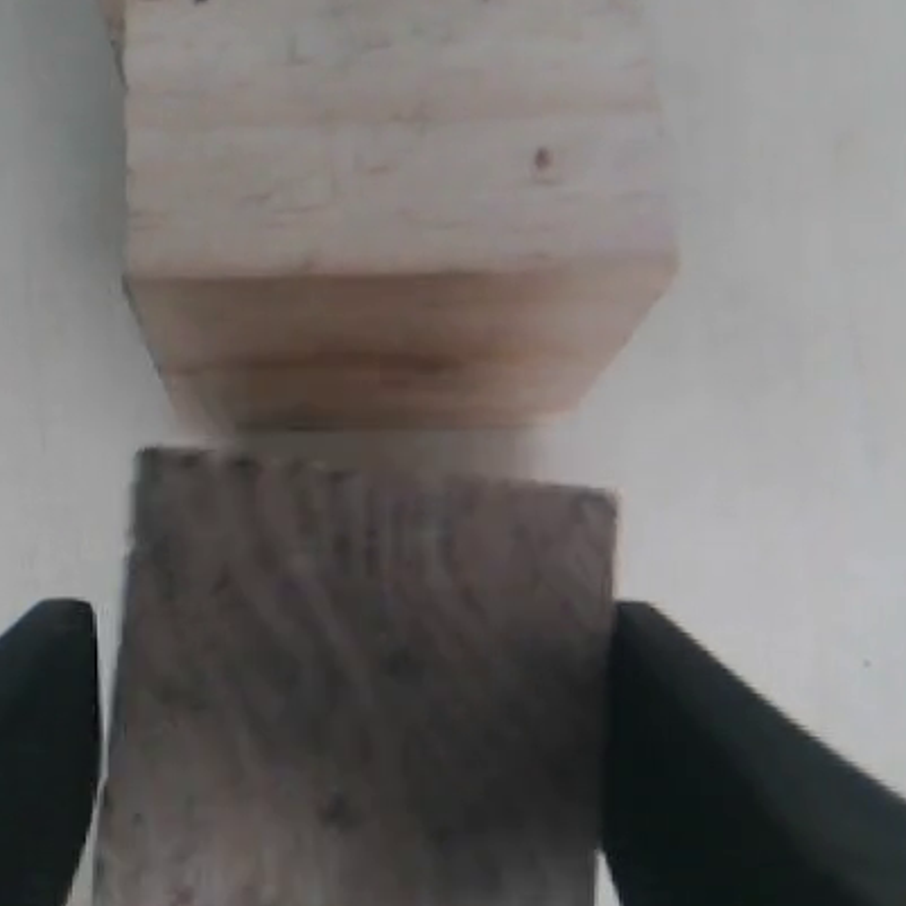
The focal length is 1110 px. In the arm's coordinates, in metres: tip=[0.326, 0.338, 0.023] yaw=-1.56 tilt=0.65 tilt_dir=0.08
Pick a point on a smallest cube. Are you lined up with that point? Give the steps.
Smallest cube: at (355, 712)
Where the gripper would land, going straight down: (335, 669)
Error right in the image ≈ 0.002 m
Error up in the image ≈ -0.005 m
Image right, in the arm's axes = (cos(yaw), sin(yaw)) = (cos(-1.56), sin(-1.56)) = (0.011, -1.000)
Image up, in the arm's axes = (-sin(yaw), cos(yaw)) = (1.000, 0.011)
Move = error right * image right + error up * image up = 0.002 * (0.011, -1.000) + (-0.005) * (1.000, 0.011) = (-0.005, -0.002) m
New position = tip + move = (0.326, 0.338) + (-0.005, -0.002) = (0.321, 0.336) m
Length of the move = sqrt((-0.005)^2 + (-0.002)^2) = 0.005 m
Lined up (within 0.02 m)? 0.005 < 0.02, so yes
